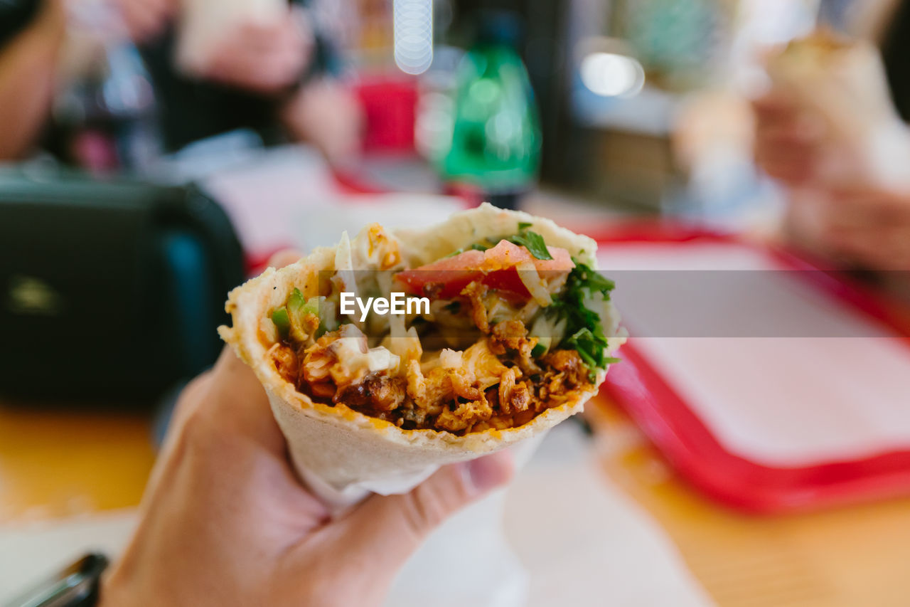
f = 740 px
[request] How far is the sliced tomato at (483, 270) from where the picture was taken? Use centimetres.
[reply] 17.5
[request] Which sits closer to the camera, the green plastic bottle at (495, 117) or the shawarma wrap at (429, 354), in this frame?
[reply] shawarma wrap
